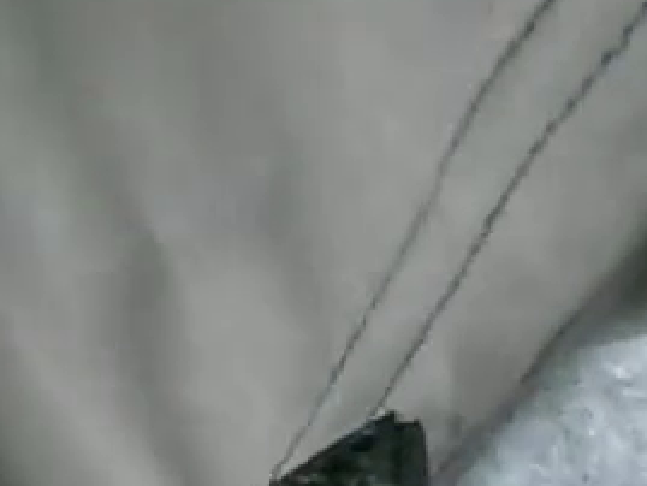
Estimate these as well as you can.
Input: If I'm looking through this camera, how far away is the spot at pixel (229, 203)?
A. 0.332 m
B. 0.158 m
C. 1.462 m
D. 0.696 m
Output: B
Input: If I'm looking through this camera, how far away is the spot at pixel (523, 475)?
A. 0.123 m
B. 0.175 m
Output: B
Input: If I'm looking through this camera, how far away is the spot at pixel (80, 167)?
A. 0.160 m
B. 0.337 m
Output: A
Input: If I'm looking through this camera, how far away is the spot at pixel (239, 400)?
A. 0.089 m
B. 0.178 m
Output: B
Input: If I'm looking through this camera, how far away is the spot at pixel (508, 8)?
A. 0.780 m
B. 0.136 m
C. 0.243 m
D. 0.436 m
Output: B
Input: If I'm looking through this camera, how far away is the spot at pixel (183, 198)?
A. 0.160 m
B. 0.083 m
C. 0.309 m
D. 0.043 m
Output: A
